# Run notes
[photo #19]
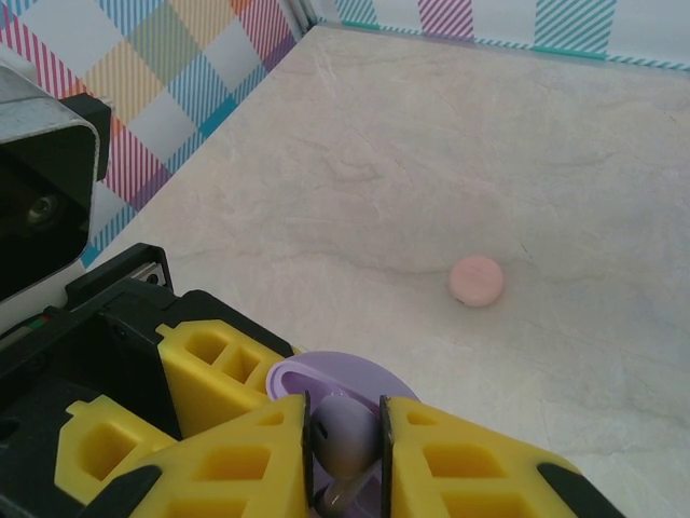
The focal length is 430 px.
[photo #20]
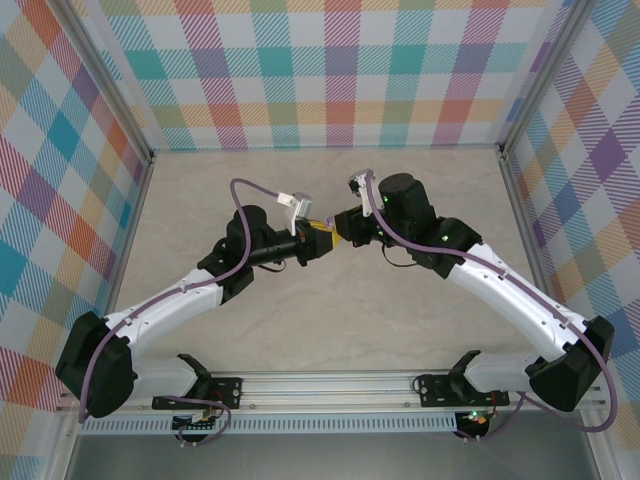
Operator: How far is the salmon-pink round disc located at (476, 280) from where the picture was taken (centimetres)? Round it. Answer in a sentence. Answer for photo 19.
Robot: The camera is separated from the salmon-pink round disc located at (476, 280) by 39 centimeters.
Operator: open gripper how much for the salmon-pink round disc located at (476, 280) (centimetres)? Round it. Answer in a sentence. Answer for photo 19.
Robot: The real-world width of the salmon-pink round disc located at (476, 280) is close to 5 centimeters.
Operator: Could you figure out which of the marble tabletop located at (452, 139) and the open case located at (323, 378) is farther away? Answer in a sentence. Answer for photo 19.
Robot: Between the marble tabletop located at (452, 139) and the open case located at (323, 378), the one lying at greater depth is the marble tabletop.
